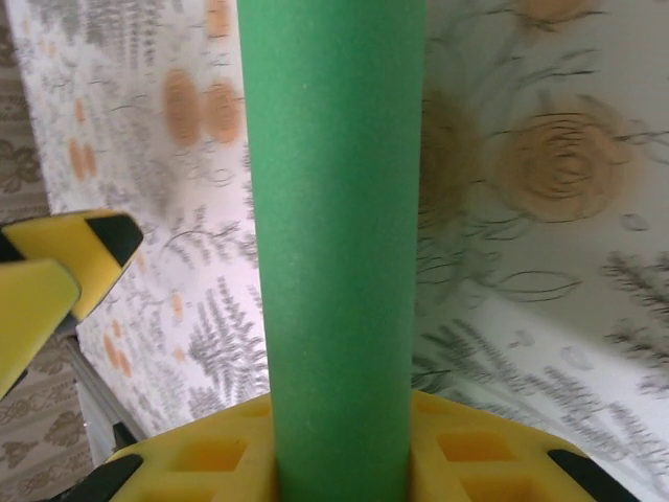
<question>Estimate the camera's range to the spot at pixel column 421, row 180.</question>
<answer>Roughly 123 mm from the viewpoint.</answer>
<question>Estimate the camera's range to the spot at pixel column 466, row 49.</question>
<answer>Roughly 105 mm from the viewpoint.</answer>
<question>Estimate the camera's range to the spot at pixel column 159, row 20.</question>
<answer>Roughly 210 mm from the viewpoint.</answer>
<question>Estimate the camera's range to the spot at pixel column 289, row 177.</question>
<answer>Roughly 49 mm from the viewpoint.</answer>
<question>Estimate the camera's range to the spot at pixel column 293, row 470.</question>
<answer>Roughly 62 mm from the viewpoint.</answer>
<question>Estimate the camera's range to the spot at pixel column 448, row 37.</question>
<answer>Roughly 107 mm from the viewpoint.</answer>
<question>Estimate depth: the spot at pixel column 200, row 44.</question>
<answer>189 mm from the camera.</answer>
